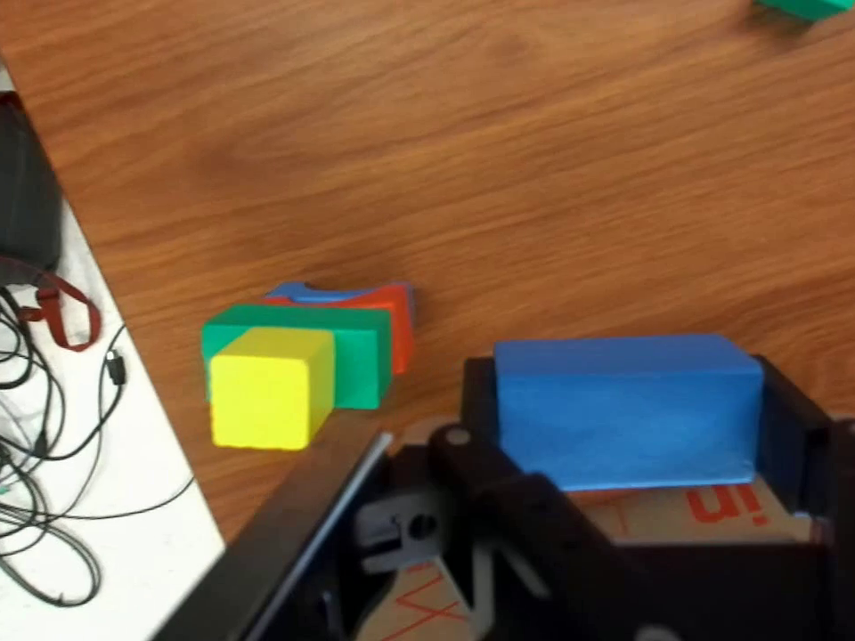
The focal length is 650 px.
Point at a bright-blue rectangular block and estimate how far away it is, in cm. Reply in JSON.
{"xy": [631, 418], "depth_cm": 14.8}
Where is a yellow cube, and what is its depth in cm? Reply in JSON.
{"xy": [271, 387], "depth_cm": 20.1}
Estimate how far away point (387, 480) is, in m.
0.115
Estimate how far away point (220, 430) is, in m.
0.207
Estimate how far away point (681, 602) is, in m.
0.083
